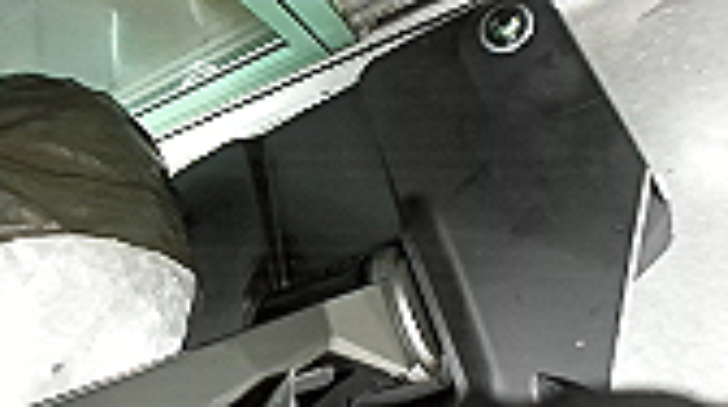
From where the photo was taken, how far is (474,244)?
395mm

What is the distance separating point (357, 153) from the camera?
1.578 ft

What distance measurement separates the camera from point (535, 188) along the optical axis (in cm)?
38.6

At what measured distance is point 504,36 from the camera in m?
0.41

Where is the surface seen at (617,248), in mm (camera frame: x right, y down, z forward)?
(226, 40, 347)

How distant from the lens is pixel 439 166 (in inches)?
16.83

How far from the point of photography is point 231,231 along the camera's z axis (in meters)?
0.55

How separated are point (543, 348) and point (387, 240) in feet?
0.60

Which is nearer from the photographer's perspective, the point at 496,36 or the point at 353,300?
the point at 353,300

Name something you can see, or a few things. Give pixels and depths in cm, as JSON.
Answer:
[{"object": "round fitting", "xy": [509, 28], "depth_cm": 41.2}]

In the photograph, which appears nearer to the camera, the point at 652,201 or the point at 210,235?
the point at 652,201

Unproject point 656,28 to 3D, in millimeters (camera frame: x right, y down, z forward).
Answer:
(441, -265, 585)

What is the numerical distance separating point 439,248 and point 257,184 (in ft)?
0.93

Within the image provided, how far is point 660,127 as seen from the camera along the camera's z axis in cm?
57.7

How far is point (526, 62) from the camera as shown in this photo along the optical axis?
1.327 feet

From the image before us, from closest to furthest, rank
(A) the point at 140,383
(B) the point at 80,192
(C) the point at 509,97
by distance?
(A) the point at 140,383 → (B) the point at 80,192 → (C) the point at 509,97

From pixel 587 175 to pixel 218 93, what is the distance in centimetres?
79.5

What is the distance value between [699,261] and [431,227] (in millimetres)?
430
